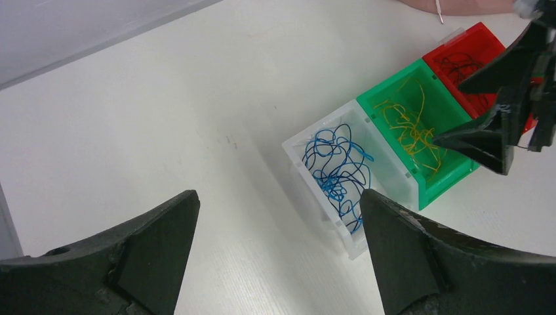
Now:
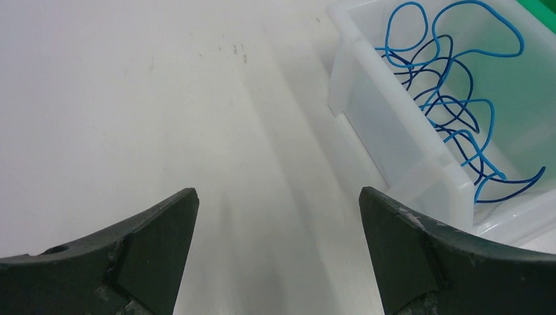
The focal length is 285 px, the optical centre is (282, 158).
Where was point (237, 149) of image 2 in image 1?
[245, 208]
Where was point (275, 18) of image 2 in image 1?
[247, 109]
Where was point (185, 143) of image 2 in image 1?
[215, 209]
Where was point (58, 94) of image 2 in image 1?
[128, 190]
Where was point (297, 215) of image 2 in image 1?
[282, 239]
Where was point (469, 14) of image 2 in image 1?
[356, 125]
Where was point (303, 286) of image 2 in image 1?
[290, 271]
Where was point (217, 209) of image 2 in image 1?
[242, 243]
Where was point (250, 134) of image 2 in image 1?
[249, 197]
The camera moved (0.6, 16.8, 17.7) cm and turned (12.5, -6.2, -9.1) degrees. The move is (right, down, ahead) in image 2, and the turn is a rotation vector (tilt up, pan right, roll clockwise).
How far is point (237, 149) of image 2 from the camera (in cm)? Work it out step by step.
Match in image 1: (245, 208)
Lens distortion: small
Corrected for the turn = (245, 208) rotated by (-12.5, 6.2, 9.1) degrees = (262, 270)
Disparity in y = 270 - 149 = 121 px
Pixels from centre = 270 - 158 = 112 px
Depth = (focal length × move down - pixels from centre × move ahead) / disparity = (285 × 16.8 - 112 × 17.7) / 121 = (4788 - 1982.4) / 121 = 2805.6 / 121 = 23.2 cm
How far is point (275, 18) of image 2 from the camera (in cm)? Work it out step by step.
Match in image 1: (247, 109)
Lens distortion: small
Corrected for the turn = (247, 109) rotated by (-12.5, 6.2, 9.1) degrees = (281, 169)
Disparity in y = 169 - 18 = 151 px
Pixels from centre = 169 - 158 = 11 px
Depth = (focal length × move down - pixels from centre × move ahead) / disparity = (285 × 16.8 - 11 × 17.7) / 151 = (4788 - 194.7) / 151 = 4593.3 / 151 = 30.4 cm
